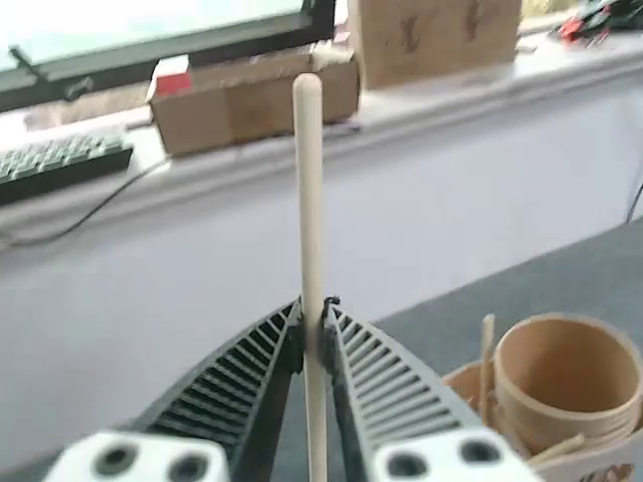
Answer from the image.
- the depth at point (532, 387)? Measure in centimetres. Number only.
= 30.4
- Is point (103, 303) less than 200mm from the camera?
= No
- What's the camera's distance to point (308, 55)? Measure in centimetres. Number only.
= 48.7
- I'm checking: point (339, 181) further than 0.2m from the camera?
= Yes
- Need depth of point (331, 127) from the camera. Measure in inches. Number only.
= 16.3
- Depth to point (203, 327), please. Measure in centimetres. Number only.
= 50.0
